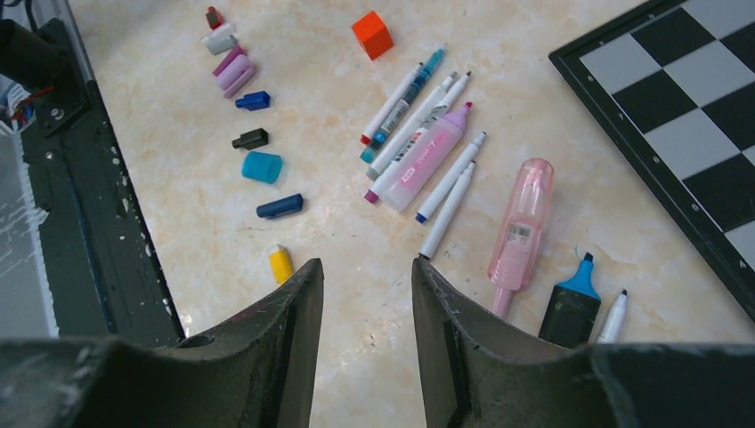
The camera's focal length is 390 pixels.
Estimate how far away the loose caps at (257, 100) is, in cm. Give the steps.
Actual size ≈ 3.6 cm
Edges: (235, 105), (270, 98)
Size in the image = √((270 − 235)² + (105 − 98)²) = 36 px
Distance from the camera = focal length × actual size ÷ size in the image = 390 × 3.6 ÷ 36 = 39.0 cm
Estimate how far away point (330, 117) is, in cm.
34.8
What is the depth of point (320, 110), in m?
0.35
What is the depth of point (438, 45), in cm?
33.5
